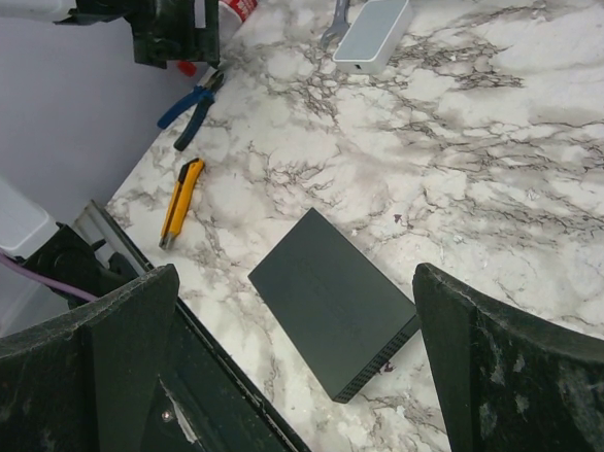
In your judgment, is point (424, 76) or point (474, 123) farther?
point (424, 76)

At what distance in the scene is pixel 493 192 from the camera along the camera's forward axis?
342mm

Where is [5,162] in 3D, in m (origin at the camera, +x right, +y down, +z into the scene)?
(-0.475, -0.103, 0.647)

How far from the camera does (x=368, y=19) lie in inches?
19.99

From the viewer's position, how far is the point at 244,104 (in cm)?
61.7

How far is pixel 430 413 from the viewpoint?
0.295 m

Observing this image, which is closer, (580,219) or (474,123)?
(580,219)

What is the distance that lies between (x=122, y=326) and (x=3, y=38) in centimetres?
68.1

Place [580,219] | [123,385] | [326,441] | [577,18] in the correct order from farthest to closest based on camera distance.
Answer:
[577,18], [326,441], [580,219], [123,385]

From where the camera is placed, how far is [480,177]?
0.354 metres

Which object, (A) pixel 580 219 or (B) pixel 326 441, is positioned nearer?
(A) pixel 580 219

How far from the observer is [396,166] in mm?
410

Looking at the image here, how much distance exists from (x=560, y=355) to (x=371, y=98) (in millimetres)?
447

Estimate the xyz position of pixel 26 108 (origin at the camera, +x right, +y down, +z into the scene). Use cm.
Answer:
(-43.4, -18.5, 63.4)

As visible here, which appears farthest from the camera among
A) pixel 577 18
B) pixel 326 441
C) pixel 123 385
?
pixel 577 18

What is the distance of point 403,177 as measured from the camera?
0.399 m

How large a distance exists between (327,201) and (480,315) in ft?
1.155

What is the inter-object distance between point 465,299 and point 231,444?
0.344 meters

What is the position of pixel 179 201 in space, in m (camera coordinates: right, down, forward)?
(-0.171, -0.035, 0.570)

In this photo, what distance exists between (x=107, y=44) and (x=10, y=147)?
0.745 feet

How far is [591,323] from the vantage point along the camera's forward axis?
0.265 m

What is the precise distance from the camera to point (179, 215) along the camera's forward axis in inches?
22.23

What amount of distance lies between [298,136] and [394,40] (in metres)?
0.163
